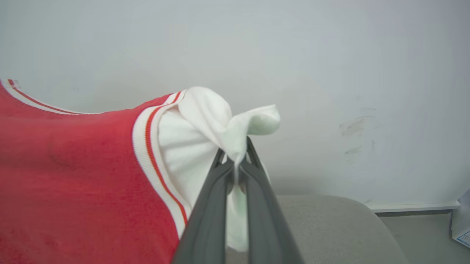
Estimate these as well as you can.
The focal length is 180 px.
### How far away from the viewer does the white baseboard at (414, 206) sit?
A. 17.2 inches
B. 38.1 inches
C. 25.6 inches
C

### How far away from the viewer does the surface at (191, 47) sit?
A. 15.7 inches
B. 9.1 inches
A

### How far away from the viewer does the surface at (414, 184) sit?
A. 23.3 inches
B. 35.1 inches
A

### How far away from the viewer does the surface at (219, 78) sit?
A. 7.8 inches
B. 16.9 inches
B

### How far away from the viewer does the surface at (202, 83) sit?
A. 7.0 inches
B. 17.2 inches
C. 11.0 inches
B

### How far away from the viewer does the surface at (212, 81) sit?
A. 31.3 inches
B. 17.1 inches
B

